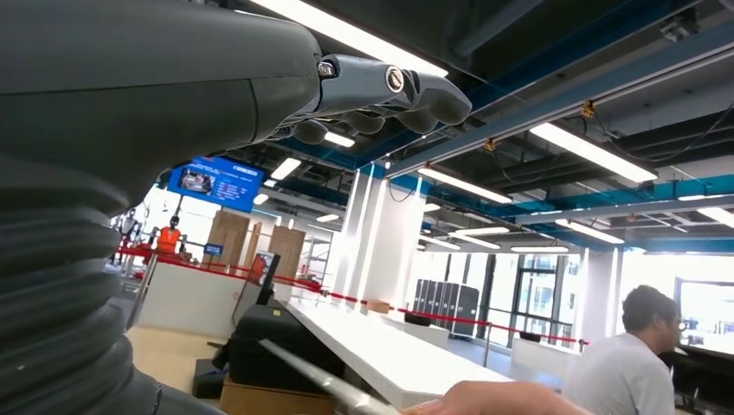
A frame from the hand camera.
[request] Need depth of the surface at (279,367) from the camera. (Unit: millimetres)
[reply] 630 mm
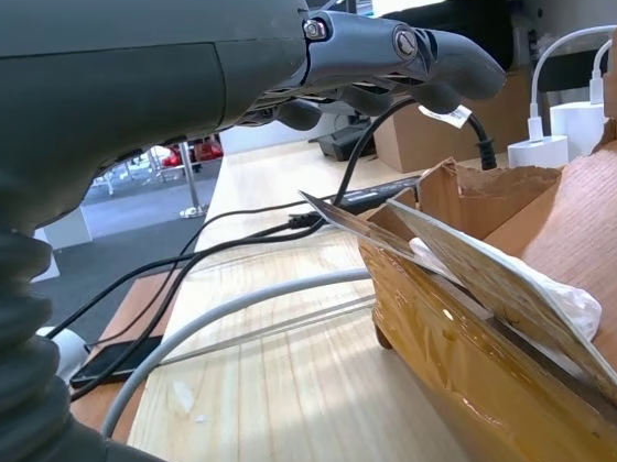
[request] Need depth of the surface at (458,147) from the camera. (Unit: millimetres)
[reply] 686 mm
